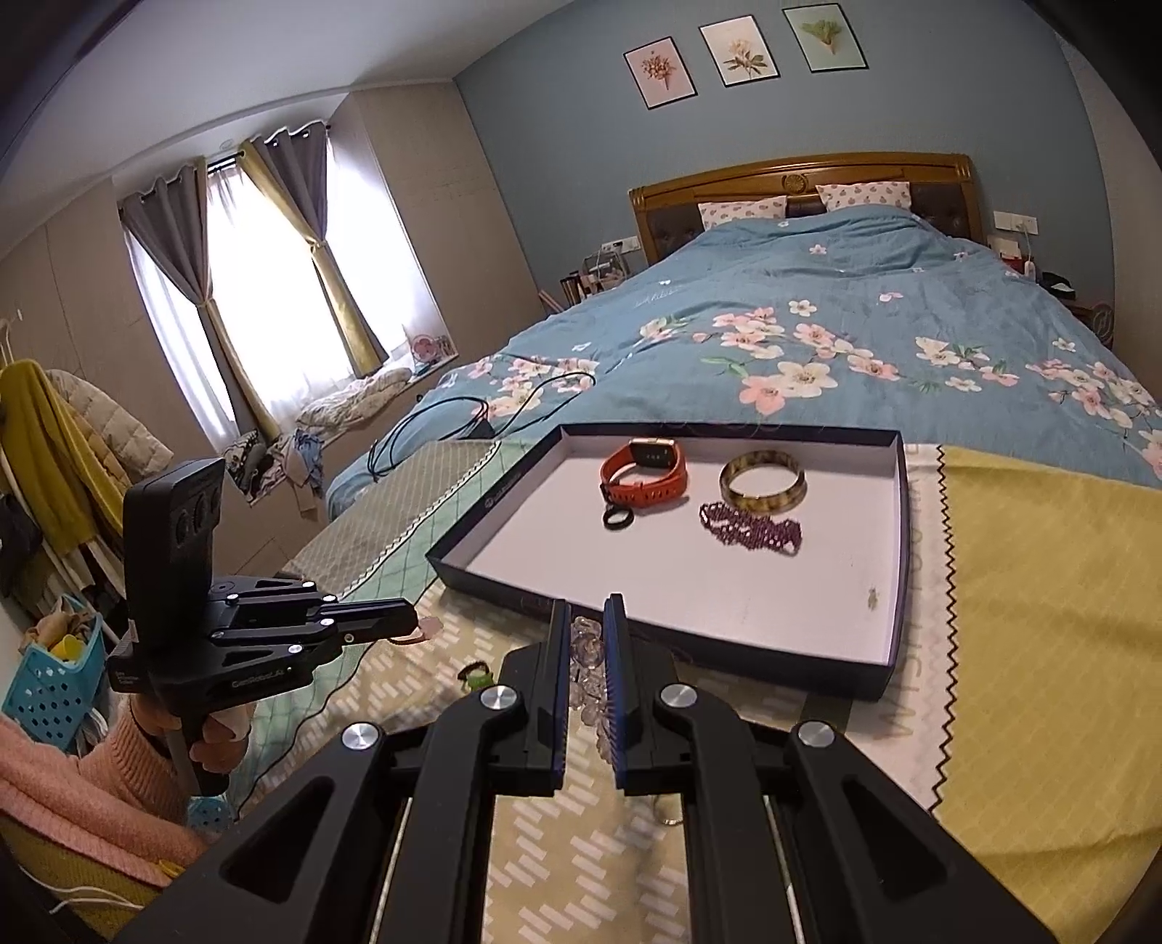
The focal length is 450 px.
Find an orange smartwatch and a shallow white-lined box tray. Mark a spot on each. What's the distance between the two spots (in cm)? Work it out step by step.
Orange smartwatch: at (647, 454), depth ≈ 35.8 cm
Shallow white-lined box tray: at (817, 621), depth ≈ 20.2 cm
Gap across the image ≈ 12.2 cm
Depth gap = 35.8 − 20.2 = 15.6 cm
Distance = √(gap across the image² + depth gap²) = √(12.2² + 15.6²) = 19.8 cm
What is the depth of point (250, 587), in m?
0.21
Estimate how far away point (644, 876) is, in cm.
13.1
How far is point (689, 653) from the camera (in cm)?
20.1
